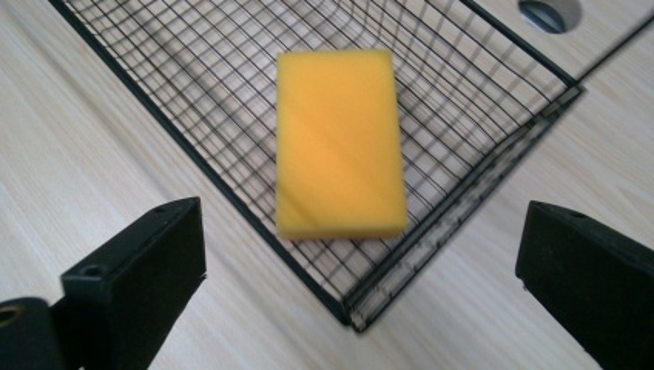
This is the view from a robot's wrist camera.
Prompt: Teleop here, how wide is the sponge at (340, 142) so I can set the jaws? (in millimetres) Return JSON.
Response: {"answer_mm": 67}

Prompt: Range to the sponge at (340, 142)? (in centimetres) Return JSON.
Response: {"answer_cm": 18.4}

